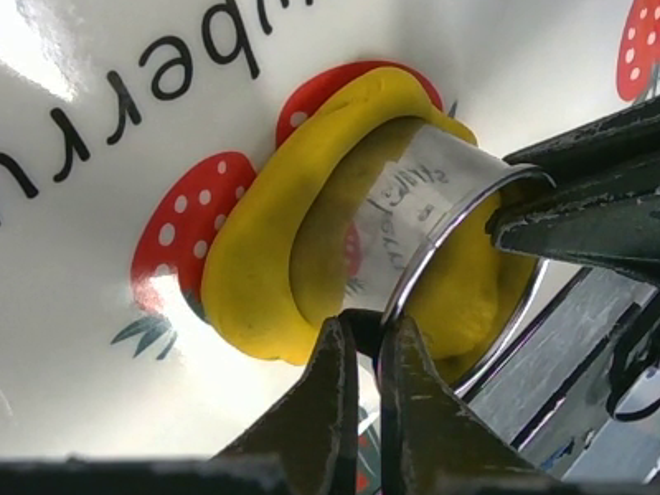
### Distance, the surface at (632,147) to the surface at (546,337) in centimetres?
19.2

### Distance, the surface at (195,297) to the surface at (152,216) in centimetres?
2.4

### Distance, the surface at (198,238) to the surface at (446,370) in centimetres?
7.0

### What is the depth value of the surface at (553,38) in centimetres?
19.1

### Order the surface at (195,297) and the surface at (546,337) by distance to the camera: which is closest?
surface at (195,297)

### What's the depth to the surface at (632,147) in centimetres?
14.0

### From this vantage point, how far off is the surface at (446,370) in centimetres?
17.1

### Let me know the depth of the surface at (152,216). Report lengths in centimetres.
12.7

